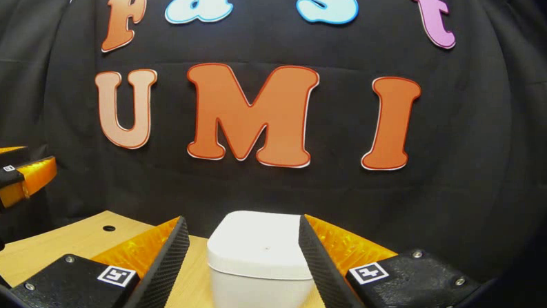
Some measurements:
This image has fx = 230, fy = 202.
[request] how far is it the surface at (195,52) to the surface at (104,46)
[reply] 42.7cm
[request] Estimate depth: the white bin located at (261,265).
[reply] 30.7cm
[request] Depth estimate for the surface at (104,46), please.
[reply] 54.5cm
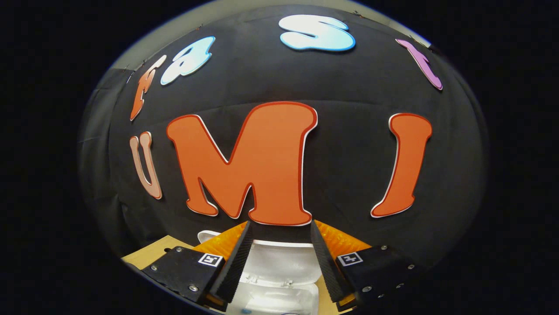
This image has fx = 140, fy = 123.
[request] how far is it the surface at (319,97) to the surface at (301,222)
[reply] 28.7cm
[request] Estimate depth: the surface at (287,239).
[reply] 30.2cm
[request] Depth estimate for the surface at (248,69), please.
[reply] 22.4cm
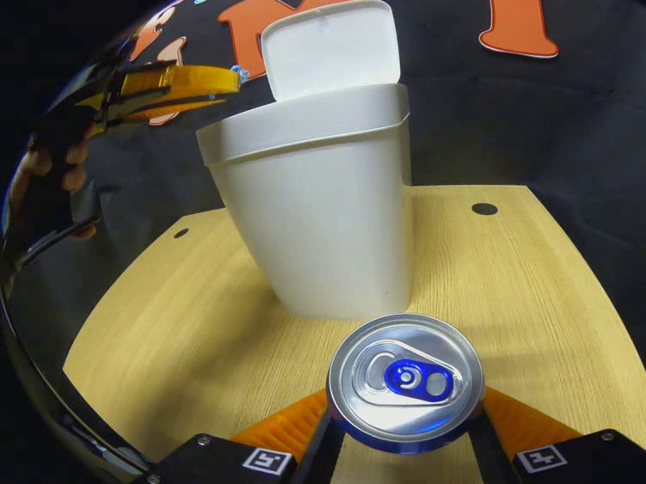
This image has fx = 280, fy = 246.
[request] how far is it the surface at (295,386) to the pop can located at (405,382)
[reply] 19.0cm
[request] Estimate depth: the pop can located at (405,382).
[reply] 8.6cm
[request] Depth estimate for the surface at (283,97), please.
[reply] 34.5cm
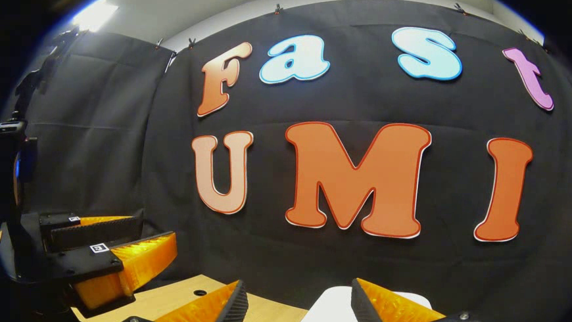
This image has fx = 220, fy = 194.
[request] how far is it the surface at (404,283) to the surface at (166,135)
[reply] 102.2cm
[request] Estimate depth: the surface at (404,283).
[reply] 38.6cm
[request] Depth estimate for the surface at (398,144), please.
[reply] 42.2cm
